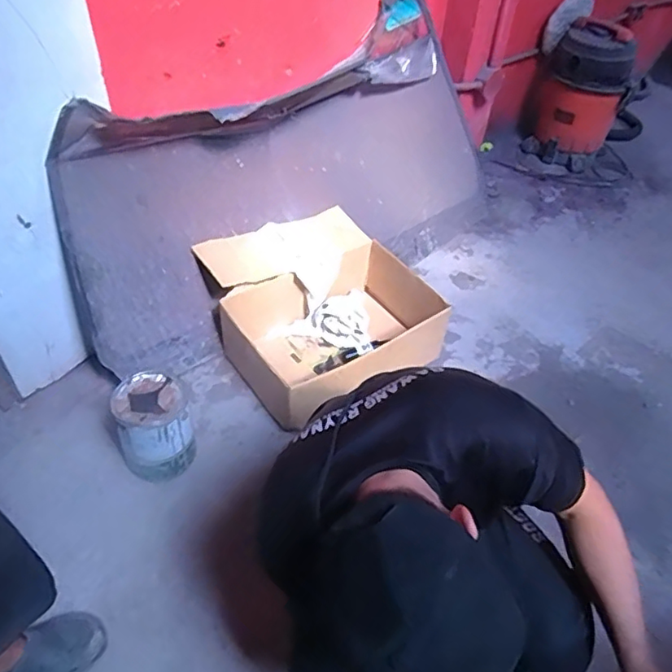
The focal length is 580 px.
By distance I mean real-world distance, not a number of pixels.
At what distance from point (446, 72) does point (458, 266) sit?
1.946ft

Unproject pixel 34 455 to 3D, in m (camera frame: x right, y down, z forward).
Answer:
(-0.695, 0.275, 1.328)

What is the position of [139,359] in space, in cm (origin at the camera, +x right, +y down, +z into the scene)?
(-48.3, 5.7, 141.4)

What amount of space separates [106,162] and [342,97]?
0.695 metres

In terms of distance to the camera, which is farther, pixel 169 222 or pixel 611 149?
pixel 611 149

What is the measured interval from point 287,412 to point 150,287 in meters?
0.458

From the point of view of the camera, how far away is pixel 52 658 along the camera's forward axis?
3.296ft

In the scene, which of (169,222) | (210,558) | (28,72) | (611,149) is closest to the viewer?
(28,72)

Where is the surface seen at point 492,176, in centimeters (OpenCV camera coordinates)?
(59.6, -60.8, 218.9)

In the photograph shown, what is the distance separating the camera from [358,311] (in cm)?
160.8

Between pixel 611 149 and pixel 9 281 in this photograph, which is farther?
pixel 611 149

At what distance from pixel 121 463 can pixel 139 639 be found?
398 mm

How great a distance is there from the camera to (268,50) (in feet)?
4.624

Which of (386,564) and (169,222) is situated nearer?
(386,564)

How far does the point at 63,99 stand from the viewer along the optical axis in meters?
1.120

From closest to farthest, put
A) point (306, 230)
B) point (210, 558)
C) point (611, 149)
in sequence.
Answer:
point (210, 558), point (306, 230), point (611, 149)

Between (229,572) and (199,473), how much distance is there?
260 millimetres

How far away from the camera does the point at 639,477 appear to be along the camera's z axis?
52.25 inches

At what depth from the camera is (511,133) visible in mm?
2331

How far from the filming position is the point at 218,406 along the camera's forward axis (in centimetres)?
146.3

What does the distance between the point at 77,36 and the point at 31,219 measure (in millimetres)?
373

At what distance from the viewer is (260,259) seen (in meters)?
1.533

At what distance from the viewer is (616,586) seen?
76.9 cm
